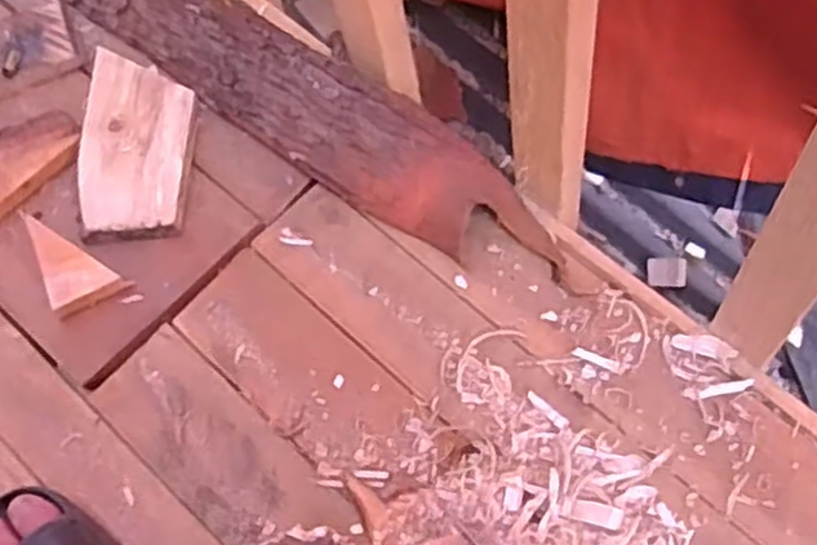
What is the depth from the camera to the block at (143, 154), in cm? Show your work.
Opposite edges: (115, 52), (89, 237)
Physical span parallel to the image plane ≈ 16.1 cm
Span in pixels = √((115 − 89)² + (237 − 52)²) = 187 px
Focal length ≈ 870 px
Distance = focal length × physical span / span in pixels = 870 × 16.1 / 187 = 74.9 cm
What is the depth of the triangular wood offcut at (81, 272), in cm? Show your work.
Opposite edges: (22, 213), (126, 289)
Physical span parallel to the image plane ≈ 10.6 cm
Span in pixels = √((126 − 22)² + (289 − 213)²) = 129 px
Distance = focal length × physical span / span in pixels = 870 × 10.6 / 129 = 71.5 cm
